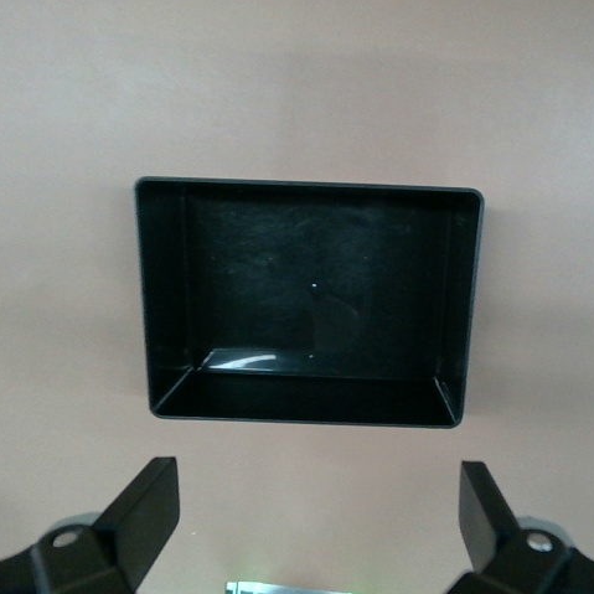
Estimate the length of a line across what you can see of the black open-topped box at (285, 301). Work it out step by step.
Physical size ≈ 32.5 cm
Edge pixels: (142, 296), (471, 308)
Size in the image = √((471 - 142)² + (308 - 296)²) = 329 px
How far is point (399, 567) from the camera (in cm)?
63.3
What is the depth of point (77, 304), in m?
0.557
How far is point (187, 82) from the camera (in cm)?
50.3
